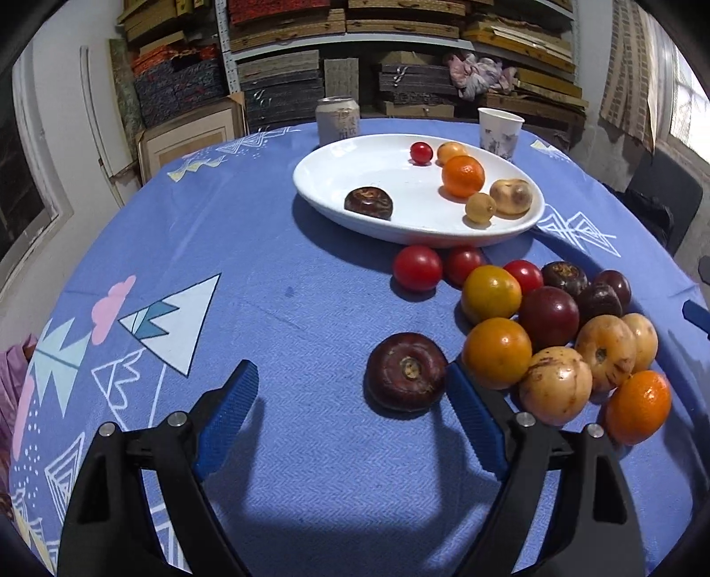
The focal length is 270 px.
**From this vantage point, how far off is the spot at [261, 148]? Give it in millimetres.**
431 millimetres

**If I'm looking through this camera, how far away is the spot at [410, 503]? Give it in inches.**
3.7 inches

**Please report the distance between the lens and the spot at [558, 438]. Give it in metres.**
0.058 metres

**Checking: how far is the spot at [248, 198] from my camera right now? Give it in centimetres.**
29.6 centimetres

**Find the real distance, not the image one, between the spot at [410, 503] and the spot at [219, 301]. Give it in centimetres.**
18.0 centimetres

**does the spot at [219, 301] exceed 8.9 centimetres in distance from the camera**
yep

